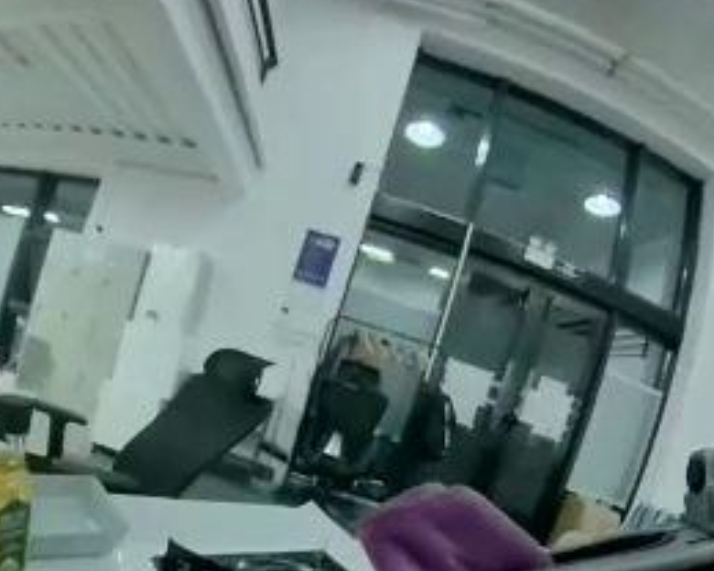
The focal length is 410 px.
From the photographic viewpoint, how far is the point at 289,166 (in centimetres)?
372.4

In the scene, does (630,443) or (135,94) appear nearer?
(135,94)

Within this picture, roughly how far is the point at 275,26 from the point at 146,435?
417.1 centimetres

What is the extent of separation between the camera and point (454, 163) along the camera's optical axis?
13.824ft

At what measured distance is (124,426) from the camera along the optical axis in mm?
2678

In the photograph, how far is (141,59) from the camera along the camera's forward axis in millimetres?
2471

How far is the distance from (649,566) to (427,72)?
494.2 cm

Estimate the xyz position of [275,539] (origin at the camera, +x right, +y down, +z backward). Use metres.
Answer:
(-0.122, 0.401, -0.568)

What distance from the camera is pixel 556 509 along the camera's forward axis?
3.561m

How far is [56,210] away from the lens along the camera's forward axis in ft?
12.364

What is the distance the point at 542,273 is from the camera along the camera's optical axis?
3.994 m

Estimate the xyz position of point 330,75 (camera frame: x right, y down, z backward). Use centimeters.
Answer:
(-19.9, -200.4, -398.0)

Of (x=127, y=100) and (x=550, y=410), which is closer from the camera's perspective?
(x=127, y=100)

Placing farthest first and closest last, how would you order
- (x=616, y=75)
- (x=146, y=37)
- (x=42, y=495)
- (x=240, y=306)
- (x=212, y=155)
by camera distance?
(x=616, y=75) → (x=240, y=306) → (x=212, y=155) → (x=146, y=37) → (x=42, y=495)

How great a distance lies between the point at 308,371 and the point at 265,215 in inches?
54.85

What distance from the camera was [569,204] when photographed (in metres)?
4.339

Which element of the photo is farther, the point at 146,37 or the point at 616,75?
the point at 616,75

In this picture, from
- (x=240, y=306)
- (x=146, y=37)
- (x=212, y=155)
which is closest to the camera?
(x=146, y=37)

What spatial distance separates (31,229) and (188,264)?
2159 millimetres

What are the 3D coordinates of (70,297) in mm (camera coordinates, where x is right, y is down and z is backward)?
(-2247, -11, -2872)

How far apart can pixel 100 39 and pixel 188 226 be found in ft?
5.343

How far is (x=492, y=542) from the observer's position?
16.3cm

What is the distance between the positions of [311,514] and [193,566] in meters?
0.472
